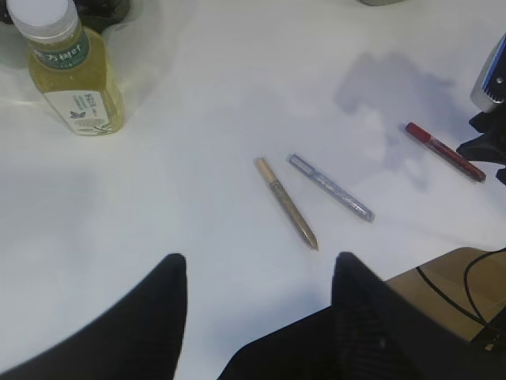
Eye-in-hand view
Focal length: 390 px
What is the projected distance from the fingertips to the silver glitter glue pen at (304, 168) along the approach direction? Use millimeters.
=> 351 mm.
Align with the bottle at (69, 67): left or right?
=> Left.
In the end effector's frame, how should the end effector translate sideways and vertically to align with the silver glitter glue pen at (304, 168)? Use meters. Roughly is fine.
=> Right by 0.06 m, down by 0.09 m.
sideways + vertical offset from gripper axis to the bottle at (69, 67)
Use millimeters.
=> Left by 146 mm, up by 43 mm.
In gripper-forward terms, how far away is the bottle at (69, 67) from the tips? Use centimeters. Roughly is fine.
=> 21 cm.
